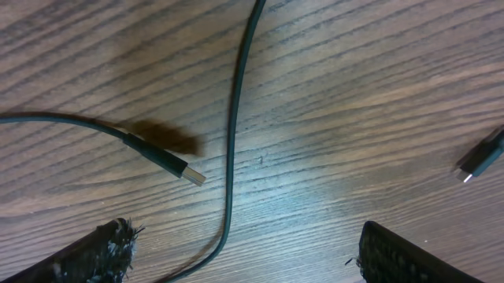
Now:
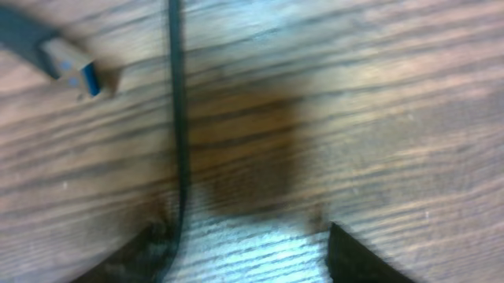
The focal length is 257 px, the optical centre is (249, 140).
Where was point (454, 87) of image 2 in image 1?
[387, 161]
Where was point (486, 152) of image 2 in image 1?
[402, 189]
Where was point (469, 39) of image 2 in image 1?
[397, 138]
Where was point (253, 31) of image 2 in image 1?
[279, 140]
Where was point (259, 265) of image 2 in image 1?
[276, 244]
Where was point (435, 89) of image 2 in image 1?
[377, 162]
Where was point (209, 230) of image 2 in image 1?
[250, 230]
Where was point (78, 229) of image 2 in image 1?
[182, 231]
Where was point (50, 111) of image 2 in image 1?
[170, 179]
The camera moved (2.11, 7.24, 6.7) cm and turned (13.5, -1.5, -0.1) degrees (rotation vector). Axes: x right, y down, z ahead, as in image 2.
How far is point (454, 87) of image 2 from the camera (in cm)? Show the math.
In image 1: (387, 161)
Lens distortion: small
With the camera's turn undone = (387, 161) rotated by (-13.5, 1.5, 0.1) degrees = (403, 225)
Parallax in y = 225 − 87 = 138 px
Pixels from centre = 225 − 140 = 85 px
Depth = (focal length × move down − pixels from centre × move ahead) ÷ parallax = (257 × 7.24 − 85 × 6.7) ÷ 138 = (1860.68 − 569.5) ÷ 138 = 1291.18 ÷ 138 = 9.4 cm
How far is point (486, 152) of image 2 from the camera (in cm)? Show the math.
In image 1: (402, 189)
Lens distortion: small
With the camera's turn undone = (402, 189) rotated by (-13.5, 1.5, 0.1) degrees = (424, 258)
Parallax in y = 258 − 152 = 106 px
Pixels from centre = 258 − 140 = 118 px
Depth = (focal length × move down − pixels from centre × move ahead) ÷ parallax = (257 × 7.24 − 118 × 6.7) ÷ 106 = (1860.68 − 790.6) ÷ 106 = 1070.08 ÷ 106 = 10.1 cm
